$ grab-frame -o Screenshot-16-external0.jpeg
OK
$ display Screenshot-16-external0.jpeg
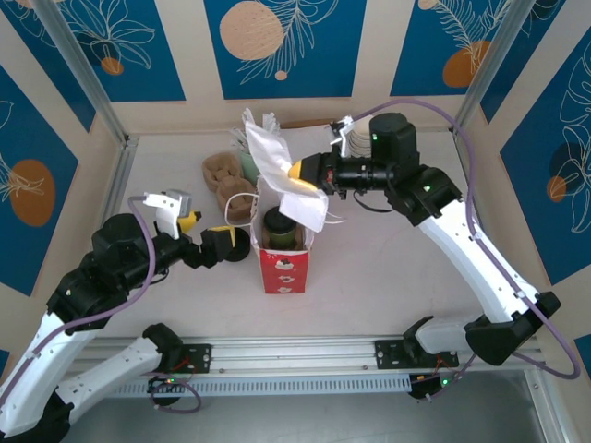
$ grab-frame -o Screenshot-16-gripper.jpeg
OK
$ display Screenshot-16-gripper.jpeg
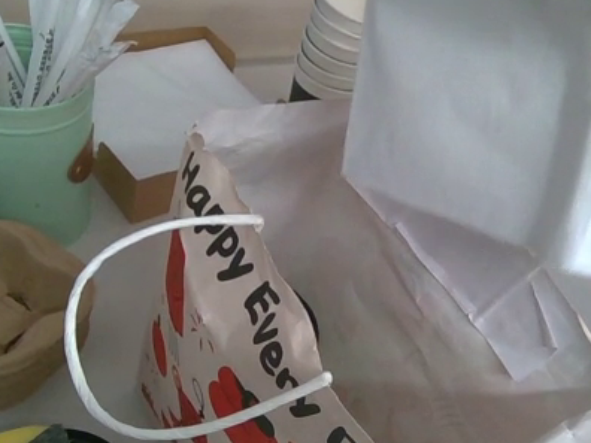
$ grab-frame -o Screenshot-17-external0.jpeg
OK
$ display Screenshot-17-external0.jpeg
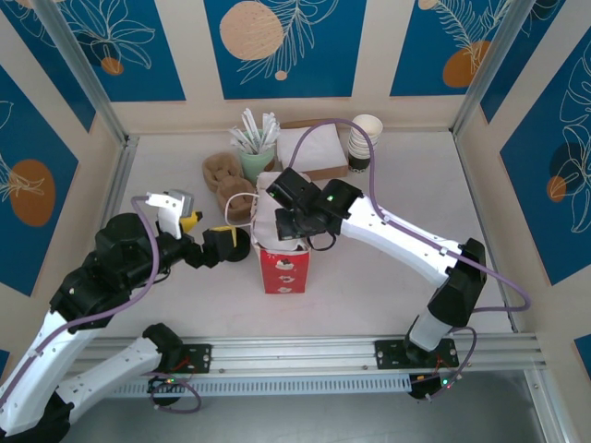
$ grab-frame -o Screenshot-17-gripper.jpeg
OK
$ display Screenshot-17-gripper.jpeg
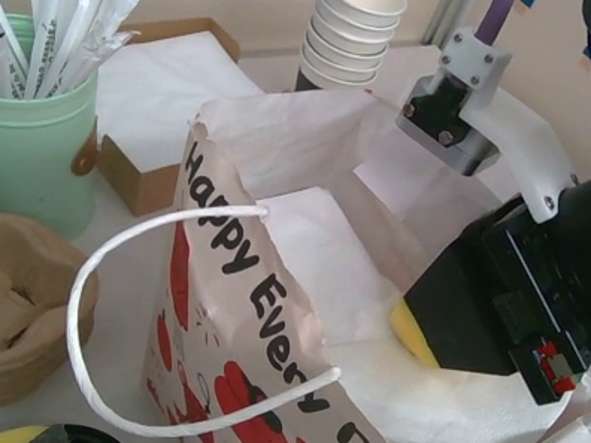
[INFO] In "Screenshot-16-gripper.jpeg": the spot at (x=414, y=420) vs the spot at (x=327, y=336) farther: spot at (x=327, y=336)
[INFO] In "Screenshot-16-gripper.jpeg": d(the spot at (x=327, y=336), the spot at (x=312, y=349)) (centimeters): 22
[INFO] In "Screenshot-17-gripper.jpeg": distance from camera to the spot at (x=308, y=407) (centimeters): 22
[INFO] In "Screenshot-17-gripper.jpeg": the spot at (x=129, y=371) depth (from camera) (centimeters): 46
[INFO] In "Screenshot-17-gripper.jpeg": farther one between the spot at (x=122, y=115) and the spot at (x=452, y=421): spot at (x=122, y=115)
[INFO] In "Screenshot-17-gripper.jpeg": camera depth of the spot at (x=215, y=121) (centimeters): 28
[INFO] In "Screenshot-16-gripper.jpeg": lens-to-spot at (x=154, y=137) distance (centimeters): 59
